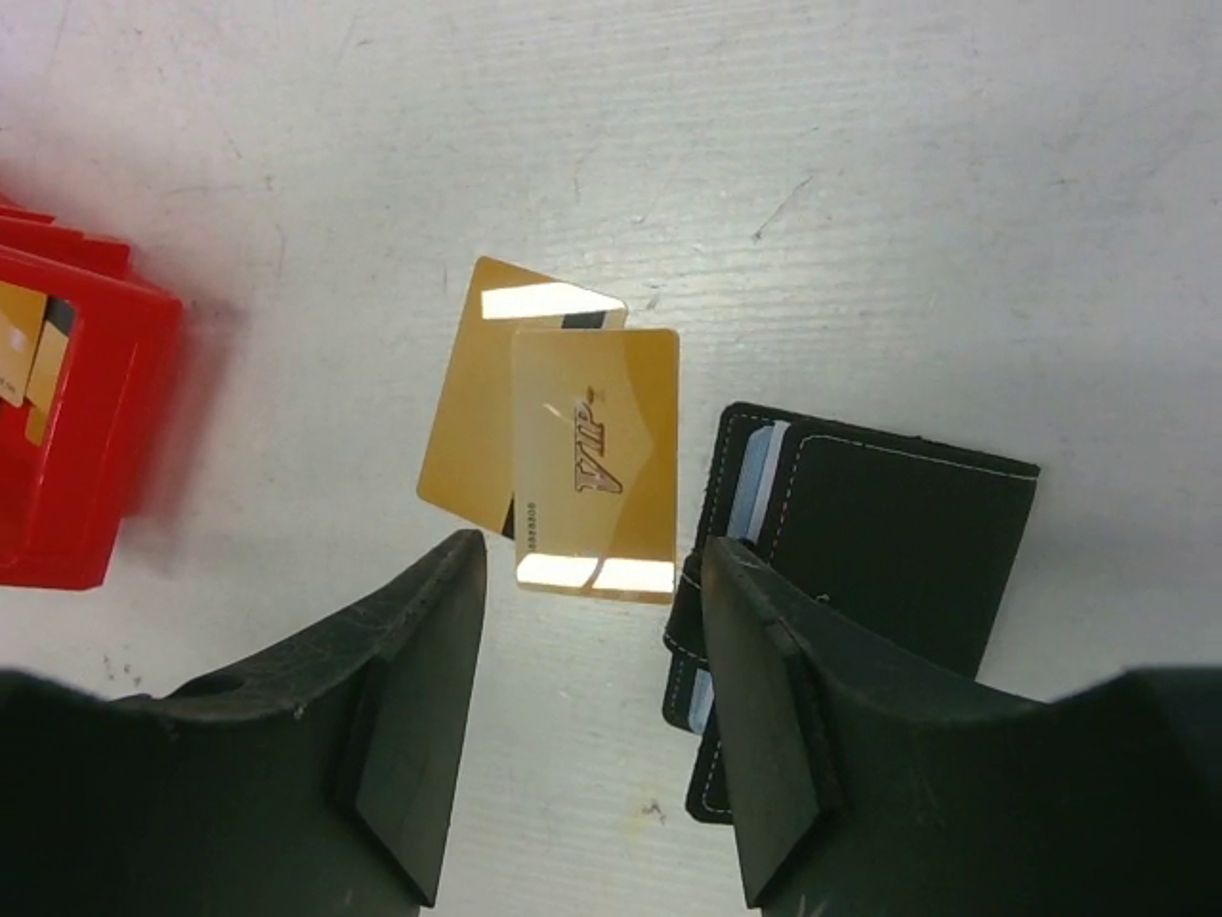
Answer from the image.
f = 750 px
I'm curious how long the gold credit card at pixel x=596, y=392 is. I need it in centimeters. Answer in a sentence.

The estimated length of the gold credit card at pixel x=596, y=392 is 8.4 centimetres.

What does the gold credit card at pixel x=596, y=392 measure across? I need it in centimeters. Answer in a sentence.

Measured across, the gold credit card at pixel x=596, y=392 comes to 5.3 centimetres.

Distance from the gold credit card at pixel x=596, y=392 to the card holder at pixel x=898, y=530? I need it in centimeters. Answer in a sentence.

The distance of the card holder at pixel x=898, y=530 from the gold credit card at pixel x=596, y=392 is about 9.8 centimetres.

